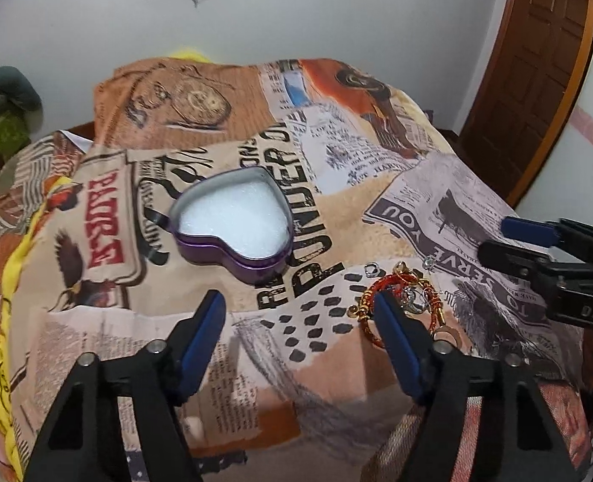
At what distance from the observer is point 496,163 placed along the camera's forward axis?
1480 millimetres

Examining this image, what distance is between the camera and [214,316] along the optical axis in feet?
0.33

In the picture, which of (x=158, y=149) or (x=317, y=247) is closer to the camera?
(x=317, y=247)

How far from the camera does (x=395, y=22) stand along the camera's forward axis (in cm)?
105.2

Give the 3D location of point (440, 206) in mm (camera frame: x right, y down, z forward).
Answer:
(155, -36, 251)

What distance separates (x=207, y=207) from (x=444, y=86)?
2078 millimetres

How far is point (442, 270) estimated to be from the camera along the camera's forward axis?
185mm

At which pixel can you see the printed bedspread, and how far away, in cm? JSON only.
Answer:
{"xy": [333, 140], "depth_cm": 33.8}

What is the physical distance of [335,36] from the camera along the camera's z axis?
108.7cm

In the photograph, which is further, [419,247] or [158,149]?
[158,149]

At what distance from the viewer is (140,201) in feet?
0.73

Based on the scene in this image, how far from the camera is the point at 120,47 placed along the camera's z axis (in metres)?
0.78

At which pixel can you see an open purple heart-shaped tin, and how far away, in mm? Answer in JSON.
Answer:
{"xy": [235, 226], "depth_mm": 204}

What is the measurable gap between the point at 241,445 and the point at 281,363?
2.29 inches

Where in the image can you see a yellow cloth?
[1, 358]

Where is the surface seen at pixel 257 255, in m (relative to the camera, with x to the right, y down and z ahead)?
(-0.028, 0.011, 0.186)

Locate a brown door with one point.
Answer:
(530,59)

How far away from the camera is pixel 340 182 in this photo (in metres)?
0.28

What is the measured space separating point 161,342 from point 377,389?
0.10 meters

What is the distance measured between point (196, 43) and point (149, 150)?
1.00 m

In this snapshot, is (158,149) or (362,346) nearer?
(362,346)
